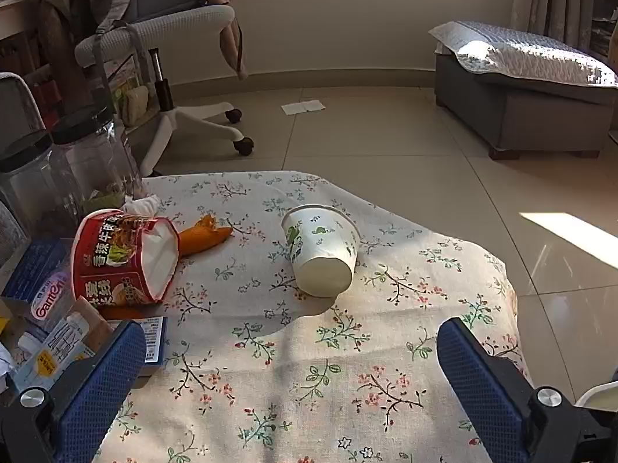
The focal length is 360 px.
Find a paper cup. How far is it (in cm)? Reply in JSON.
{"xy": [323, 239], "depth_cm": 32.6}
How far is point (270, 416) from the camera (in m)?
0.246
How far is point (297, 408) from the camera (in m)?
0.245
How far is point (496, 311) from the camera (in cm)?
28.3
